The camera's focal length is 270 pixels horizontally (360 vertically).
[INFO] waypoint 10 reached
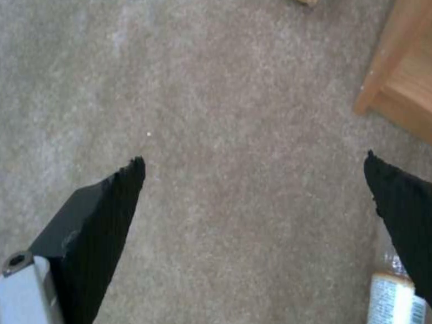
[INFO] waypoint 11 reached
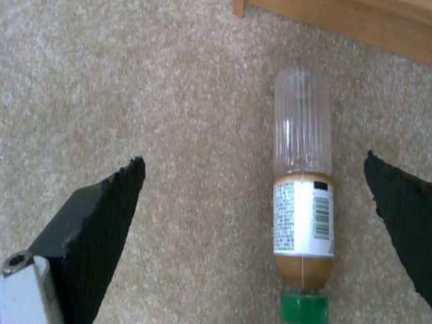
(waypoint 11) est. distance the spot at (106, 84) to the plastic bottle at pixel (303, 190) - 23 centimeters
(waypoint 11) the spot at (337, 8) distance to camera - 27 centimeters
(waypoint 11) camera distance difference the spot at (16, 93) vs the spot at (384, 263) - 7 centimeters
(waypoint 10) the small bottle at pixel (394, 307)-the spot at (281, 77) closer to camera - The small bottle at pixel (394, 307)
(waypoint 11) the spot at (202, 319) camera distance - 26 centimeters
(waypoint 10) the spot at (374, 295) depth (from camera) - 29 centimeters
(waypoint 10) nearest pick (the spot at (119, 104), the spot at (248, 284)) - The spot at (248, 284)
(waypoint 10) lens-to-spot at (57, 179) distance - 41 centimeters
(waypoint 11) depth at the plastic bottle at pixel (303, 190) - 22 centimeters
